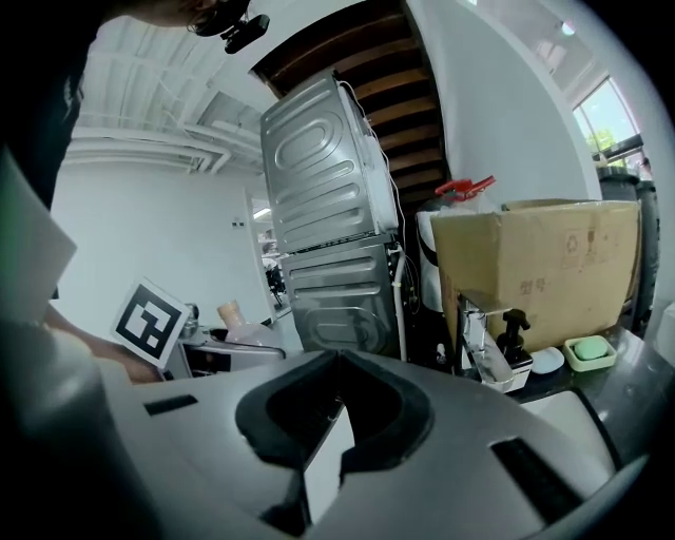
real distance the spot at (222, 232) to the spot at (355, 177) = 195.1 cm
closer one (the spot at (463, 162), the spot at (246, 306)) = the spot at (463, 162)
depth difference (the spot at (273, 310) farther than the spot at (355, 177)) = 179.4 cm
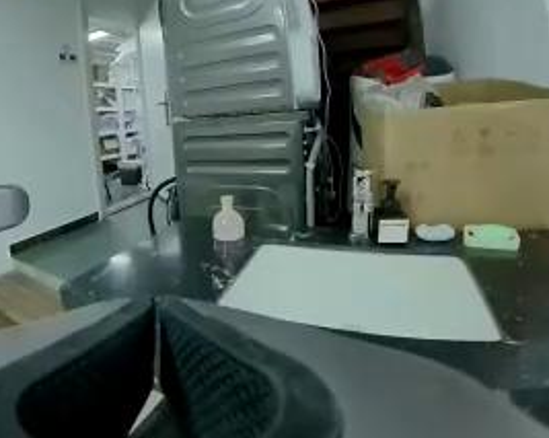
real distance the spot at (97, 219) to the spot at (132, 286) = 233.4 cm
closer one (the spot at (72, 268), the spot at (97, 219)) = the spot at (72, 268)
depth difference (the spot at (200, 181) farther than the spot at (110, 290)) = 65.0 cm
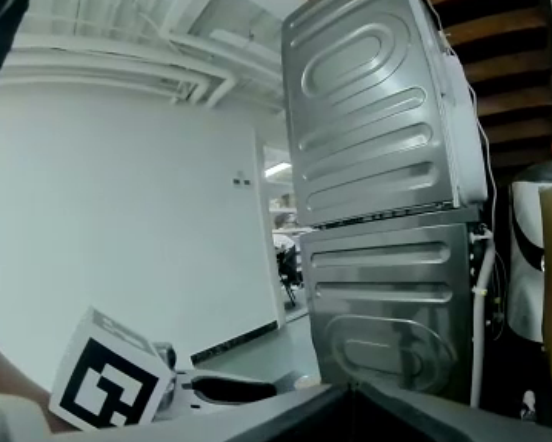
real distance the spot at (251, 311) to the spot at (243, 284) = 27.7 cm
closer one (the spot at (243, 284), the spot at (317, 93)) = the spot at (317, 93)
